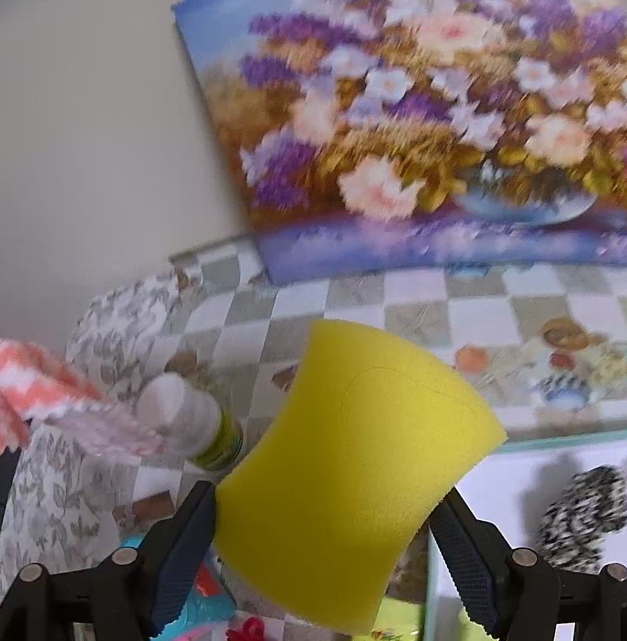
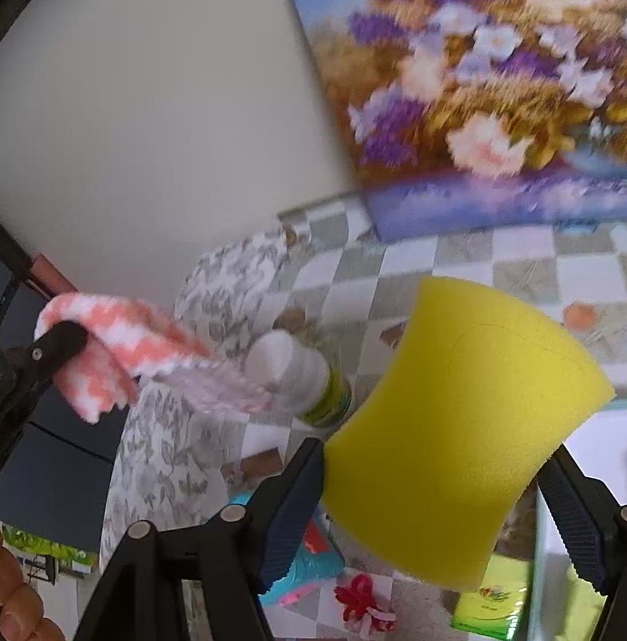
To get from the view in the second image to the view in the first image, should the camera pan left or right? right
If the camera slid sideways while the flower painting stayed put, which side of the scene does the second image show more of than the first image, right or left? left
